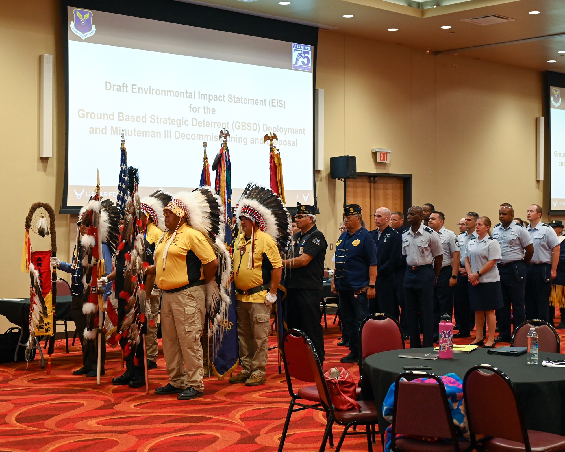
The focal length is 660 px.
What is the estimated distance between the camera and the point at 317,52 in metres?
10.8

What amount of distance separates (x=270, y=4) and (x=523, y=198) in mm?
7572

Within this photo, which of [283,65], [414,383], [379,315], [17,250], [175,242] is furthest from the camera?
[283,65]

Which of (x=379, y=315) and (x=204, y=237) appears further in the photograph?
(x=204, y=237)

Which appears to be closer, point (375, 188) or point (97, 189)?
point (97, 189)

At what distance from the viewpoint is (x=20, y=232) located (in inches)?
321

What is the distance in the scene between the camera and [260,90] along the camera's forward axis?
1012 centimetres

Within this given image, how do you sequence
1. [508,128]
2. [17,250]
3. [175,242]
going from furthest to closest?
[508,128], [17,250], [175,242]

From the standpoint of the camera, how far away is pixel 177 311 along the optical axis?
5.29m

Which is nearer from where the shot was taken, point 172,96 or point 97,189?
point 97,189

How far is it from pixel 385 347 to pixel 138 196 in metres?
2.58

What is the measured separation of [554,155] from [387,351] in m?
12.1

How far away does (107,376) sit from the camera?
20.5 ft

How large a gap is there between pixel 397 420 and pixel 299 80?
8.14 metres

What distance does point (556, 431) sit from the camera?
128 inches

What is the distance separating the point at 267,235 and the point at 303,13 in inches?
205

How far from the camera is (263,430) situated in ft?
14.6

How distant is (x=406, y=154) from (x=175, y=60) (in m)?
4.86

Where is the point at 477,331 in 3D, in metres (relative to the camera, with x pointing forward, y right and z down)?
(7.32, 2.17, 1.18)

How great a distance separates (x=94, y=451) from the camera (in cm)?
403

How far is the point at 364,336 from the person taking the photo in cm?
440

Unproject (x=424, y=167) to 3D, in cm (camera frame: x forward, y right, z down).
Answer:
(1243, 269, -110)

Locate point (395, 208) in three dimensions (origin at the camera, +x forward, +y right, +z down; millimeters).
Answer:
(12227, 2105, -319)
